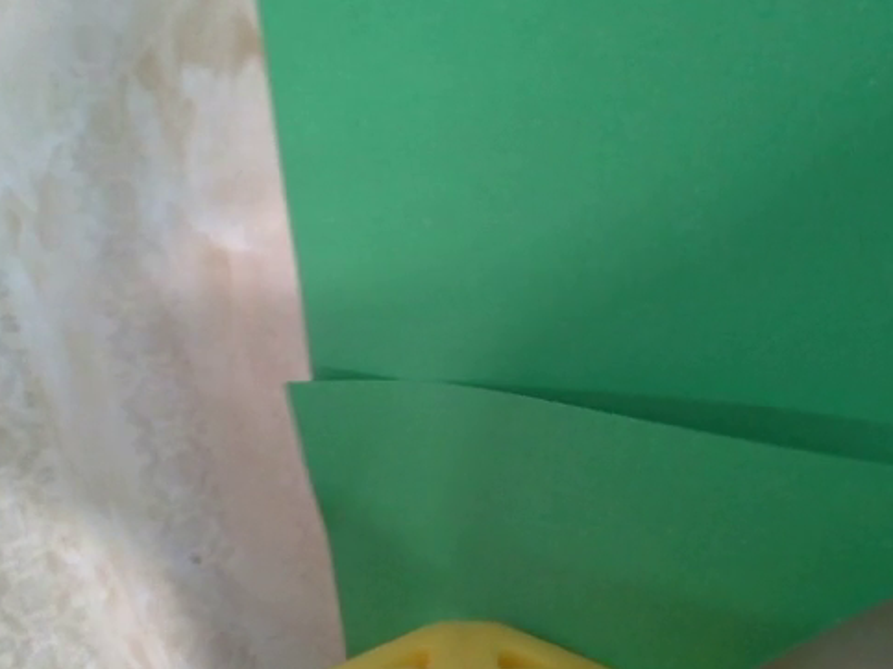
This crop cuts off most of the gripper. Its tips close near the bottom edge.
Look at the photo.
fingertip-to-green paper seen at x=675, y=553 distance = 3.2 cm
